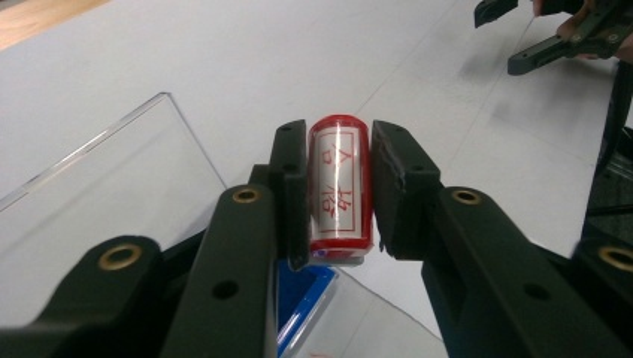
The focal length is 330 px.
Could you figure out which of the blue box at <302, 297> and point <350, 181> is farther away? blue box at <302, 297>
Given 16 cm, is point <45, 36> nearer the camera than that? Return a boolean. False
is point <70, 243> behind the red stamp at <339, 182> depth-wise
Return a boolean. True
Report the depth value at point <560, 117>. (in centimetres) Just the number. 31.8
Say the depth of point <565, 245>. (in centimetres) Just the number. 23.9
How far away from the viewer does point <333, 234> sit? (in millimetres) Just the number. 100
